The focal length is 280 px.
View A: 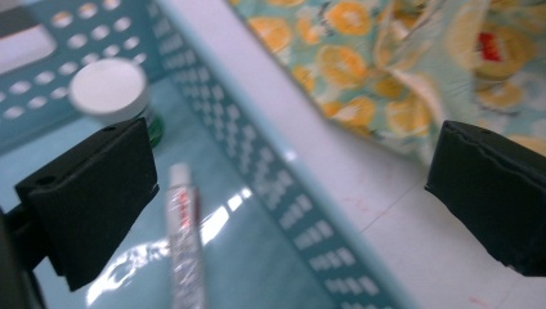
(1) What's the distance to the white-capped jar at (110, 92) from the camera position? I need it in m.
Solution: About 0.161 m from the camera.
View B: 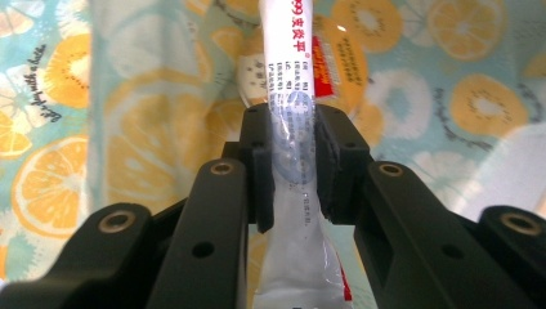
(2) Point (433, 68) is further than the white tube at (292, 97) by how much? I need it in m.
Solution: 0.093 m farther.
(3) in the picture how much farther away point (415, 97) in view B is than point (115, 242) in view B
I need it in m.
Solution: 0.121 m farther.
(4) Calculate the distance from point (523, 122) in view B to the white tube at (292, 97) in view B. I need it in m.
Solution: Somewhere around 0.175 m.
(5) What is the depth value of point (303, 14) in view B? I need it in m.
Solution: Looks like 0.087 m.
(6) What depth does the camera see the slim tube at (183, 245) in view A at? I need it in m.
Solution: 0.162 m, roughly.
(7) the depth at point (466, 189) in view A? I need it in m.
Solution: Its depth is about 0.073 m.
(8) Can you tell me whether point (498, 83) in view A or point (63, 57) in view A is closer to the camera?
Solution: Point (63, 57) in view A is closest.
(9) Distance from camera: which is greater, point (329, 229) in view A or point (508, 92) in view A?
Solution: It's point (508, 92) in view A.
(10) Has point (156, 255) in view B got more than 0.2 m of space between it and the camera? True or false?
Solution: False
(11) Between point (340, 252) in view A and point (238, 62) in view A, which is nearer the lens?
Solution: That's point (340, 252) in view A.
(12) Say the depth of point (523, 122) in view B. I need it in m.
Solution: Close to 0.175 m.
